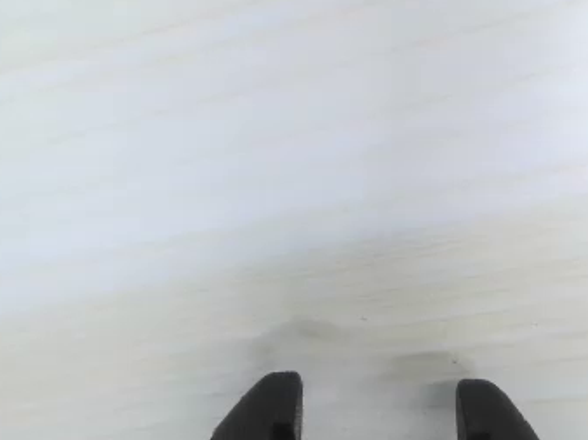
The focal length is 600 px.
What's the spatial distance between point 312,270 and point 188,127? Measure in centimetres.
4.3 centimetres
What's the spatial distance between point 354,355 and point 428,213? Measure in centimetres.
3.6 centimetres
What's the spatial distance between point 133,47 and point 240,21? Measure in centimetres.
2.6 centimetres
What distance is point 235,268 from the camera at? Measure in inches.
5.5 inches
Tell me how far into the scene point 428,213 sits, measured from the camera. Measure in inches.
5.0 inches
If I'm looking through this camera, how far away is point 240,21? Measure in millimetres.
137 millimetres
